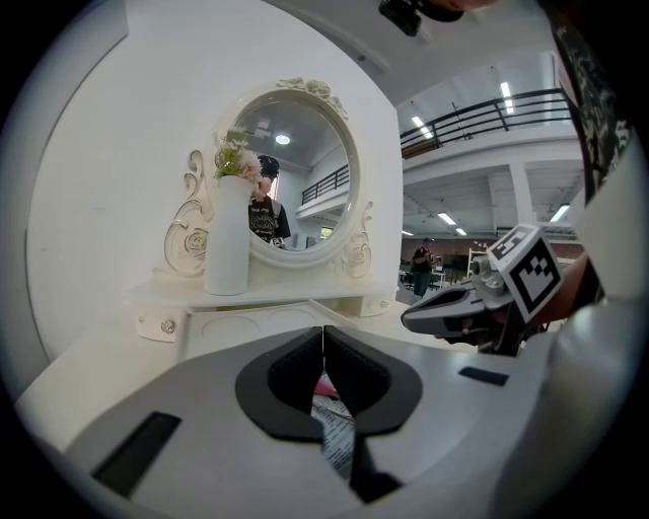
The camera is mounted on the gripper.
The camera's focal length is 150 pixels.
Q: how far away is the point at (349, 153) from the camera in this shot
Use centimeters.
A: 54 cm
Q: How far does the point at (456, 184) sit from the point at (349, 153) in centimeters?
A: 323 cm
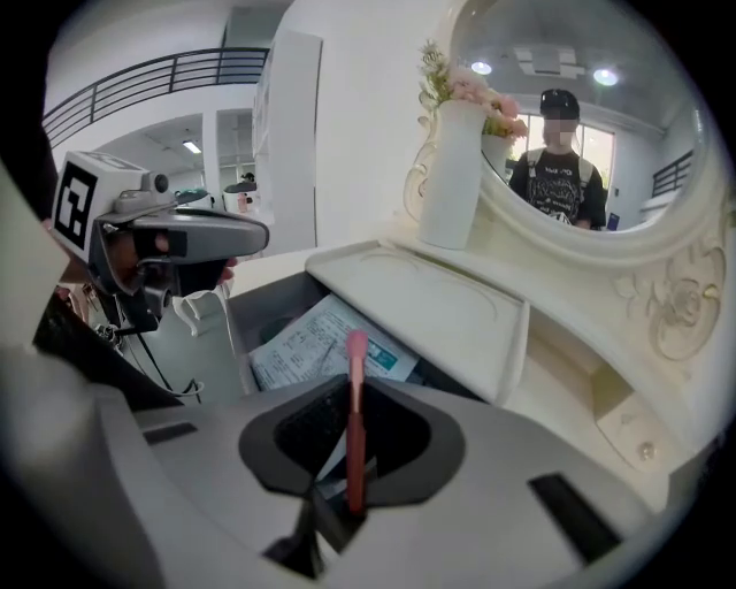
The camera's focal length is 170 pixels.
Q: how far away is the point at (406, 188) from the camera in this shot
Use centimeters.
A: 38 cm
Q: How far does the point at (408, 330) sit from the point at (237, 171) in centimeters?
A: 429 cm
